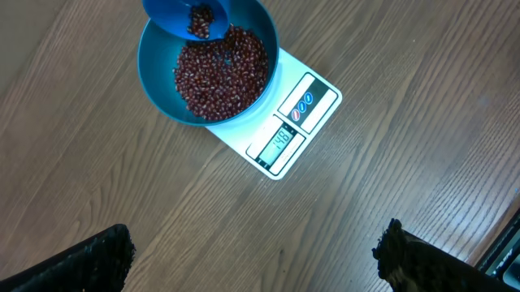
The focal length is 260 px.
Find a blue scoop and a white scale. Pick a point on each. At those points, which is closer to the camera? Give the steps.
Blue scoop: at (168, 11), depth ≈ 29.3 cm
White scale: at (270, 135), depth ≈ 36.4 cm
Comparison: 29.3 < 36.4
Closer to the camera: blue scoop
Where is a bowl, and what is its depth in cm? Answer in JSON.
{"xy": [161, 45], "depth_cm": 33.4}
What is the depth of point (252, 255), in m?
0.374
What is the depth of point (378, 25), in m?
0.370
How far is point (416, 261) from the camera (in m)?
0.078
